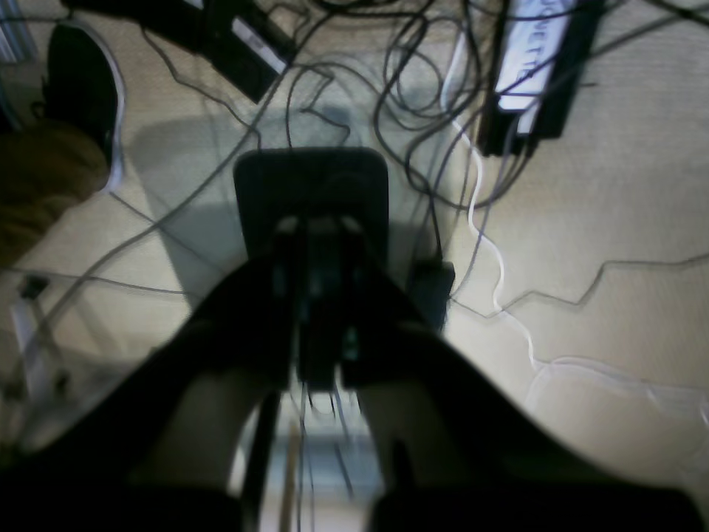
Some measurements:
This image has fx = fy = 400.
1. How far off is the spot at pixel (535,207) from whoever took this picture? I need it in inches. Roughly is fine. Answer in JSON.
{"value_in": 11}
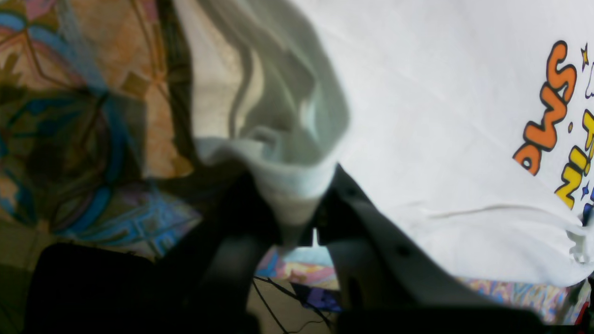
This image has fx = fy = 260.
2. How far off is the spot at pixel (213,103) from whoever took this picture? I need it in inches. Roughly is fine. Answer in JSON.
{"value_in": 4}
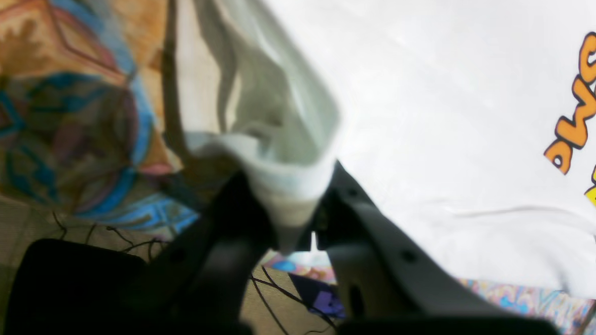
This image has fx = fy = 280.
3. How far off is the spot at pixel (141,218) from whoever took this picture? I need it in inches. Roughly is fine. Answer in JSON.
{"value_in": 4}
